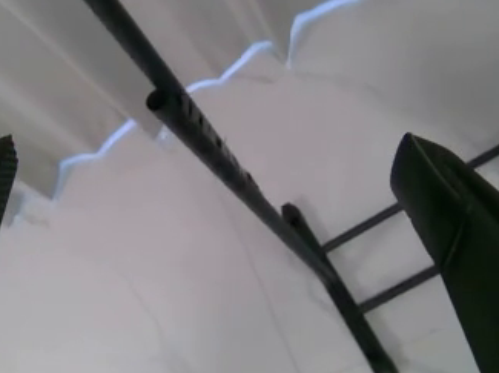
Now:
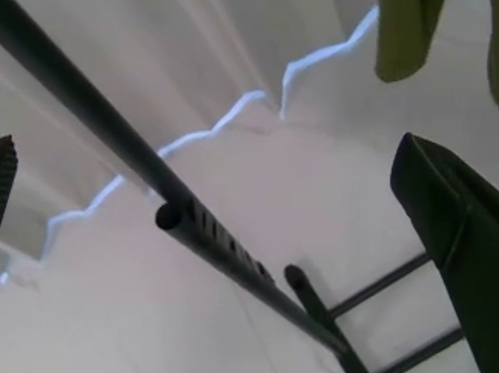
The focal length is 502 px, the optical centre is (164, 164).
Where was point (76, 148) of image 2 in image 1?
[88, 89]
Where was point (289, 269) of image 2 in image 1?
[286, 207]
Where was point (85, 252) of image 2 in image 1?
[94, 192]
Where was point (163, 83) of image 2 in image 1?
[173, 29]
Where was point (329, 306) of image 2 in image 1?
[322, 241]
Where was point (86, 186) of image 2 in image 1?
[98, 129]
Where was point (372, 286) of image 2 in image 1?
[363, 223]
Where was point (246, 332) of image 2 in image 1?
[243, 265]
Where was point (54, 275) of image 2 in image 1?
[65, 213]
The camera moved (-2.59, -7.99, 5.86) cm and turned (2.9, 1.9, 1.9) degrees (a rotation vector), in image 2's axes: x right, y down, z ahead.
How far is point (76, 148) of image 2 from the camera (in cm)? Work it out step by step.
In image 1: (88, 89)
Lens distortion: small
Without the rotation = (88, 89) rotated by (-2.9, -1.9, -1.9) degrees = (69, 117)
Shift in y = 117 − 148 = -31 px
Pixels from centre = 117 − 164 = -47 px
Depth = (focal length × move down − pixels from centre × move ahead) / shift = (502 × (-7.99) − (-47) × 5.86) / (-31) = (-4010.98 − (-275.42)) / (-31) = -3735.56 / (-31) = 120.5 cm
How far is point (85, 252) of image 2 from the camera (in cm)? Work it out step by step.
In image 1: (94, 192)
Lens distortion: small
Without the rotation = (94, 192) rotated by (-2.9, -1.9, -1.9) degrees = (78, 220)
Shift in y = 220 − 252 = -32 px
Pixels from centre = 220 − 164 = 56 px
Depth = (focal length × move down − pixels from centre × move ahead) / shift = (502 × (-7.99) − 56 × 5.86) / (-32) = (-4010.98 − 328.16) / (-32) = -4339.14 / (-32) = 135.6 cm
